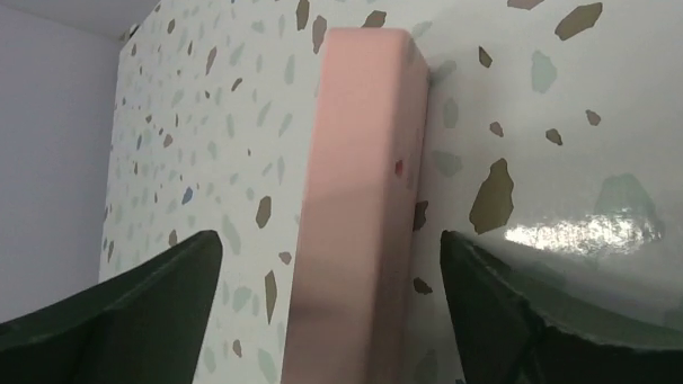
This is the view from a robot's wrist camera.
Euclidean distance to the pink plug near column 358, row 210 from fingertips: 22 millimetres
